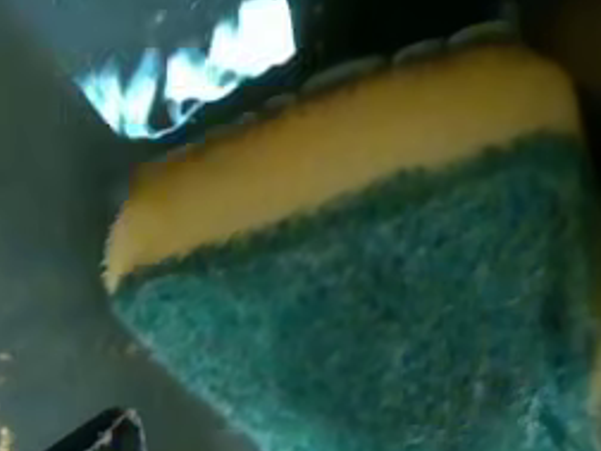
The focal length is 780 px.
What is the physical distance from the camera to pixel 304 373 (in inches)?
3.47

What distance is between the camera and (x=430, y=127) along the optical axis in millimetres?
82

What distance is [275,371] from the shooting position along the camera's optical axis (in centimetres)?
8.8

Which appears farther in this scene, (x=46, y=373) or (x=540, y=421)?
(x=46, y=373)

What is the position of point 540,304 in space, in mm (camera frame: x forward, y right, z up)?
(82, 26, -8)

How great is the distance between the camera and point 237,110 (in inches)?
4.01

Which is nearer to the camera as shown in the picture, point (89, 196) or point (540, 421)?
point (540, 421)

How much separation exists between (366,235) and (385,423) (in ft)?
0.08

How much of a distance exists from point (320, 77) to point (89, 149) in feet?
0.11

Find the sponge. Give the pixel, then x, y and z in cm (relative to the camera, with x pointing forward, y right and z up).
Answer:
[375, 292], at (8.3, 0.8, -0.7)

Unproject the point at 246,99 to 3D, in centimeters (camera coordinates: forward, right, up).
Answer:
(10.1, -0.7, 1.7)

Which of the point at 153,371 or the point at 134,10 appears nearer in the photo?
the point at 134,10

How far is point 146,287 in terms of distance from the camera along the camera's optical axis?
0.09 m

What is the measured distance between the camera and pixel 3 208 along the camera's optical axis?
0.11 metres

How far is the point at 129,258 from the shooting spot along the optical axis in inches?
3.48

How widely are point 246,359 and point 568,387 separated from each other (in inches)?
1.44

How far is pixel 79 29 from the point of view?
99 millimetres

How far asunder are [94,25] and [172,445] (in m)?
0.07
